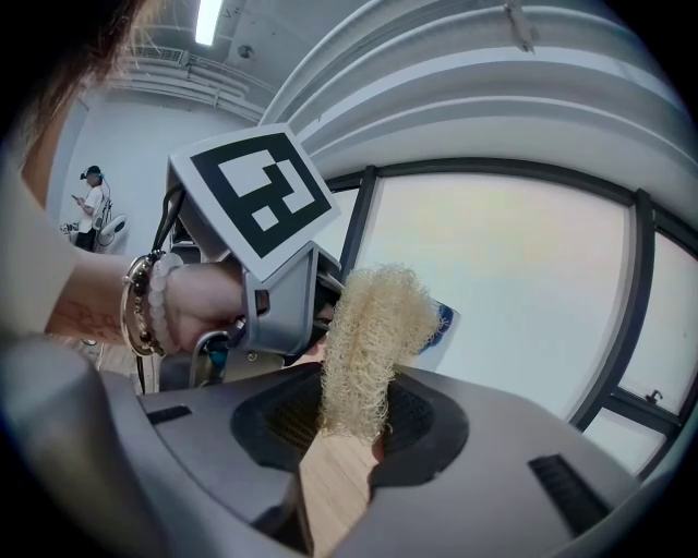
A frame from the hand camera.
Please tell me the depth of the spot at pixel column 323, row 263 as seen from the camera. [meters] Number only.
0.108
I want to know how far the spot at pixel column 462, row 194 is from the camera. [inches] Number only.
29.0
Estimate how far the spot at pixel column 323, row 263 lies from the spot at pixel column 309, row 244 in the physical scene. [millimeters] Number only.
18
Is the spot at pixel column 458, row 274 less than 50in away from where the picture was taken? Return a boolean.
true
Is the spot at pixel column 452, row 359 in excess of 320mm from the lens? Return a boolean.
true
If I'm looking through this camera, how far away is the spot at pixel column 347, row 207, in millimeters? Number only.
1345
